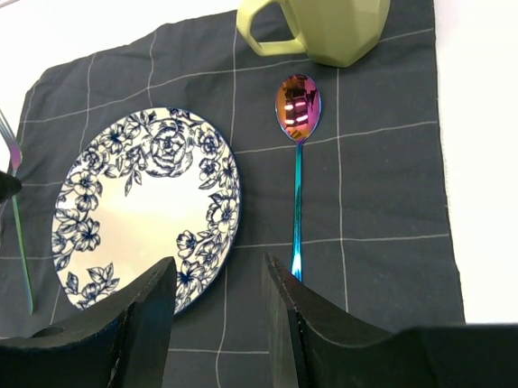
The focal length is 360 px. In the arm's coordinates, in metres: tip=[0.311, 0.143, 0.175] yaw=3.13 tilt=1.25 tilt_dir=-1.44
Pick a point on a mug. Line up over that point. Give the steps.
Mug: at (319, 27)
Spot straight below the gripper: (301, 302)
Error right in the picture ≈ 0.046 m
Error up in the picture ≈ 0.186 m
Picture right, in the arm's axes = (cos(yaw), sin(yaw)) = (cos(3.13), sin(3.13)) = (-1.000, 0.012)
Picture up, in the arm's axes = (-sin(yaw), cos(yaw)) = (-0.012, -1.000)
Move = error right × picture right + error up × picture up = 0.046 × (-1.000, 0.012) + 0.186 × (-0.012, -1.000) = (-0.048, -0.185) m
New position = tip + move = (0.311, 0.143) + (-0.048, -0.185) = (0.263, -0.042) m
Distance to move = √((-0.048)² + (-0.185)²) = 0.191 m
Lined up already (within 0.02 m)? 0.191 ≥ 0.02, so no
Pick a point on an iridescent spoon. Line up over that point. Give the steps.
Iridescent spoon: at (300, 141)
Spot straight below the gripper: (301, 302)
Error right in the picture ≈ 0.011 m
Error up in the picture ≈ 0.134 m
Picture right, in the arm's axes = (cos(yaw), sin(yaw)) = (cos(3.13), sin(3.13)) = (-1.000, 0.012)
Picture up, in the arm's axes = (-sin(yaw), cos(yaw)) = (-0.012, -1.000)
Move = error right × picture right + error up × picture up = 0.011 × (-1.000, 0.012) + 0.134 × (-0.012, -1.000) = (-0.013, -0.134) m
New position = tip + move = (0.311, 0.143) + (-0.013, -0.134) = (0.298, 0.009) m
Distance to move = √((-0.013)² + (-0.134)²) = 0.135 m
Lined up already (within 0.02 m)? 0.135 ≥ 0.02, so no
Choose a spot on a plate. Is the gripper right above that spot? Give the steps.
Plate: at (143, 203)
Spot straight below the gripper: (301, 302)
Error right in the picture ≈ -0.146 m
Error up in the picture ≈ 0.103 m
Picture right, in the arm's axes = (cos(yaw), sin(yaw)) = (cos(3.13), sin(3.13)) = (-1.000, 0.012)
Picture up, in the arm's axes = (-sin(yaw), cos(yaw)) = (-0.012, -1.000)
Move = error right × picture right + error up × picture up = -0.146 × (-1.000, 0.012) + 0.103 × (-0.012, -1.000) = (0.145, -0.105) m
New position = tip + move = (0.311, 0.143) + (0.145, -0.105) = (0.456, 0.038) m
Distance to move = √(0.145² + (-0.105)²) = 0.179 m
Lined up (within 0.02 m)? 0.179 ≥ 0.02, so no
